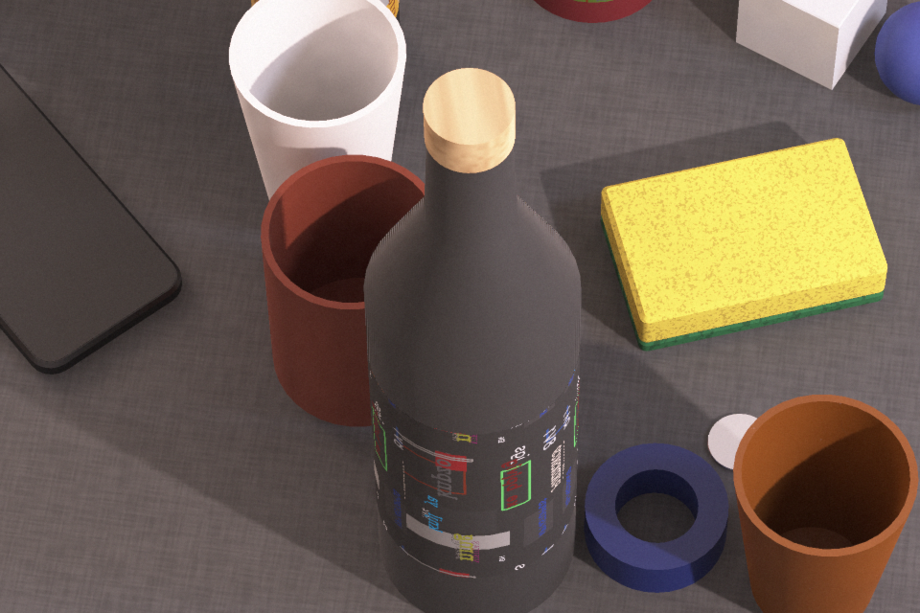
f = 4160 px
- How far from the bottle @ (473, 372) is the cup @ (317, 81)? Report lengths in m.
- ~0.27 m
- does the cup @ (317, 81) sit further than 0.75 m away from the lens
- yes
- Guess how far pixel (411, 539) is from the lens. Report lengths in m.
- ~1.55 m
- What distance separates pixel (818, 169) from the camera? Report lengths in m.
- ~1.67 m
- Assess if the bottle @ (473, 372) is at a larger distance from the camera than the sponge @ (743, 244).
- no
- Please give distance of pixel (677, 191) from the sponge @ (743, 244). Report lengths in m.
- ~0.04 m
